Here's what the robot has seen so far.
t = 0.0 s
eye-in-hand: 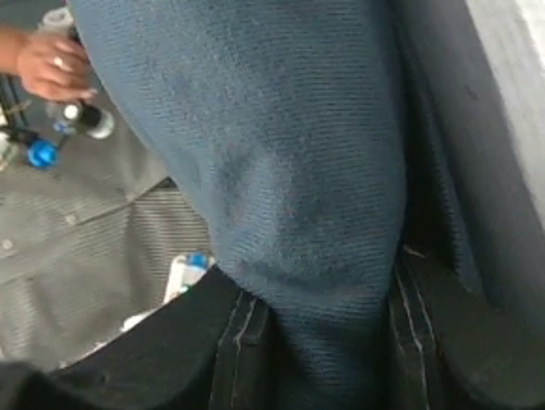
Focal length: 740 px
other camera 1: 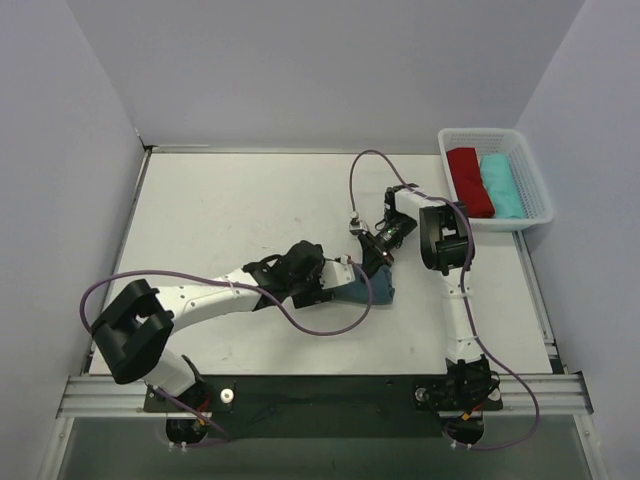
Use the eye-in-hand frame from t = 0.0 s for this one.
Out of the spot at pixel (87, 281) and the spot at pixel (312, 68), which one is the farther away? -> The spot at pixel (87, 281)
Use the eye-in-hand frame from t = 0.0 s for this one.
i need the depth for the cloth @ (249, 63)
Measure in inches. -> Roughly 4.2 inches
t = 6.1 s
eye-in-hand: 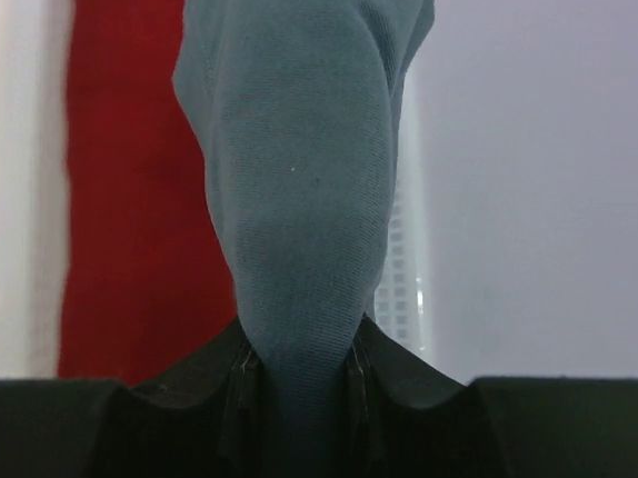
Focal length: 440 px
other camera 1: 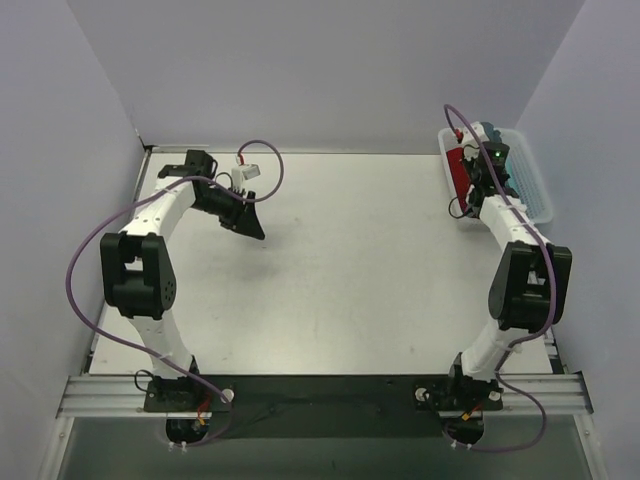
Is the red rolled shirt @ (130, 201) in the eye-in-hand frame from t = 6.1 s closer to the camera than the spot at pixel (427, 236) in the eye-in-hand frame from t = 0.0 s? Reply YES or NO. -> NO
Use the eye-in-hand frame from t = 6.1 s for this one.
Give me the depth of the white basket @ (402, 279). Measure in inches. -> Roughly 12.9 inches
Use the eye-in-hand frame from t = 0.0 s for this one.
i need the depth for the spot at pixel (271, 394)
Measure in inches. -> Roughly 4.2 inches
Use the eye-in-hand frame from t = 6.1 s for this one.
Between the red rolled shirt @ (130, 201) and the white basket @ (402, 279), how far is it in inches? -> Roughly 7.7 inches
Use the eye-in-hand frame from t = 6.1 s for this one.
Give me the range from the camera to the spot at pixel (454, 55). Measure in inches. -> Roughly 12.5 inches
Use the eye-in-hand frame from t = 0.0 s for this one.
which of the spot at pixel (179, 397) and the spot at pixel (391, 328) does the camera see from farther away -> The spot at pixel (391, 328)
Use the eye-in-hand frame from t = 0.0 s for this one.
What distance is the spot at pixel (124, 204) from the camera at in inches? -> Roughly 39.0 inches
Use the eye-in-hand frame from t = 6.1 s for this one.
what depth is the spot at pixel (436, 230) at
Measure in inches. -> Roughly 12.6 inches
